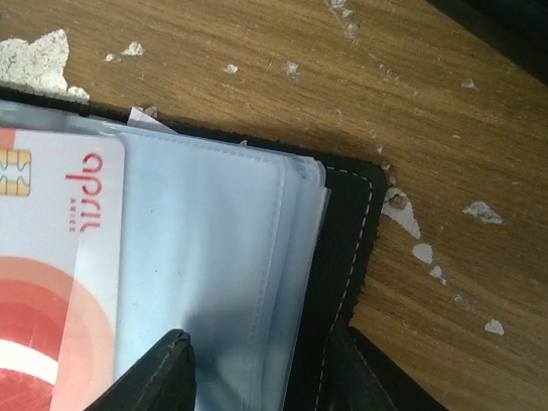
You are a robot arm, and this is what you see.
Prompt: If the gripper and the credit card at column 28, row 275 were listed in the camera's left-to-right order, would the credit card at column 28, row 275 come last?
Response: no

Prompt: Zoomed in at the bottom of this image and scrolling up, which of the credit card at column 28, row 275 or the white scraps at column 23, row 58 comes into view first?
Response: the credit card

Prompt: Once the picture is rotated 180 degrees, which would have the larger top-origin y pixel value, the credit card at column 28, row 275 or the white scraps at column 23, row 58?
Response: the white scraps

